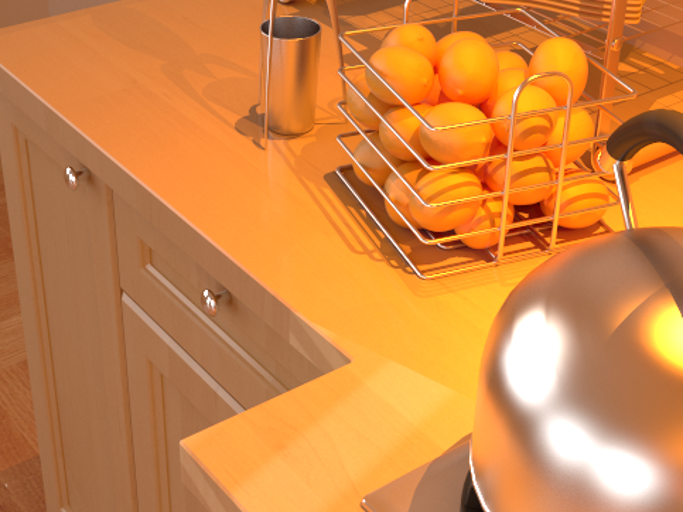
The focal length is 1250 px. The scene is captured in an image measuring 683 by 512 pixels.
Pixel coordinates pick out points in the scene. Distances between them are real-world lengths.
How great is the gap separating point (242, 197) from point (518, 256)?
0.26 meters

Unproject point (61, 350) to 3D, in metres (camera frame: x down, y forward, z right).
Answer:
(0.12, 1.59, -0.35)

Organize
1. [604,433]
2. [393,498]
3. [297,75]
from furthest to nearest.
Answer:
1. [297,75]
2. [393,498]
3. [604,433]

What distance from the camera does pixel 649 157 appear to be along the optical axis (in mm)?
1178

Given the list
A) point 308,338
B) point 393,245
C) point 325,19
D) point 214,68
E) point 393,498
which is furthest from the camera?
point 325,19

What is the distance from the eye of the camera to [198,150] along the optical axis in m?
1.21

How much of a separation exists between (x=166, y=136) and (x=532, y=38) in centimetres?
47

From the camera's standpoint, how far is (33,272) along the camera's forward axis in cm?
156

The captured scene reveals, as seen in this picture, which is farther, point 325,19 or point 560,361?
point 325,19

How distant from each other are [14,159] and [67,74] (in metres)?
0.18

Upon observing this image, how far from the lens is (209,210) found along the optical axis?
111 centimetres

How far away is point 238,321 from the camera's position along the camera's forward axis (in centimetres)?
112

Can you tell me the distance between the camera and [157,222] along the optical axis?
1149 mm

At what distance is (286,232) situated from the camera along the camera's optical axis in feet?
3.56

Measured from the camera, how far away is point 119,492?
1543mm

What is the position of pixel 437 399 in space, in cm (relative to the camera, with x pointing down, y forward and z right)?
(10, 90, 7)

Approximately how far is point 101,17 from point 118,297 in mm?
353

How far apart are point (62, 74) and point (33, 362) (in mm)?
478

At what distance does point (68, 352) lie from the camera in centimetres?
157

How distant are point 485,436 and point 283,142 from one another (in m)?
0.55

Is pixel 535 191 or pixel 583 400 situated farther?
pixel 535 191

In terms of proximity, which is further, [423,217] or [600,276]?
[423,217]

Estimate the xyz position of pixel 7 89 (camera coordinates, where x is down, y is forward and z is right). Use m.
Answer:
(-0.18, 1.36, -0.37)
